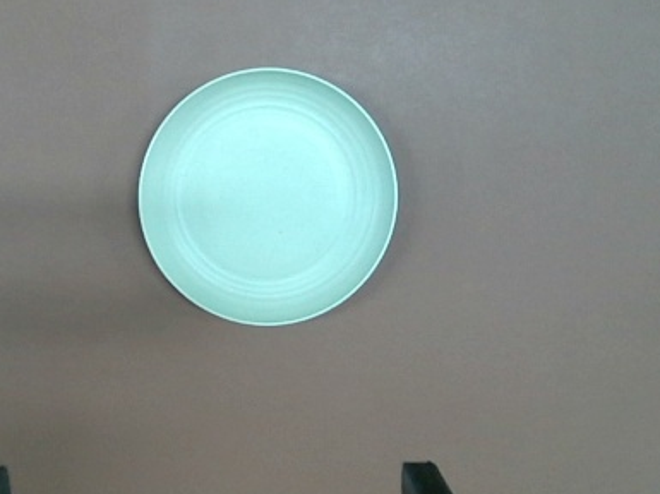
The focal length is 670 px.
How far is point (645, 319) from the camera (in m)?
0.611
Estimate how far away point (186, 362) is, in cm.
62.2
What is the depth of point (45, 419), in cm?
63.3
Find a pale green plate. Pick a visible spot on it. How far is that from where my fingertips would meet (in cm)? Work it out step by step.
Where the fingertips would meet: at (207, 476), depth ≈ 16.4 cm
Pale green plate: at (268, 175), depth ≈ 58.7 cm
Forward = object depth - fingertip depth = 58.7 - 16.4 = 42.3 cm
Right of the fingertips ≈ 2.6 cm
Down from the fingertips ≈ -11.1 cm
Straight-line distance = sqrt(forward^2 + right^2 + down^2) = sqrt(42.3^2 + 2.6^2 + (-11.1)^2) = 43.8 cm
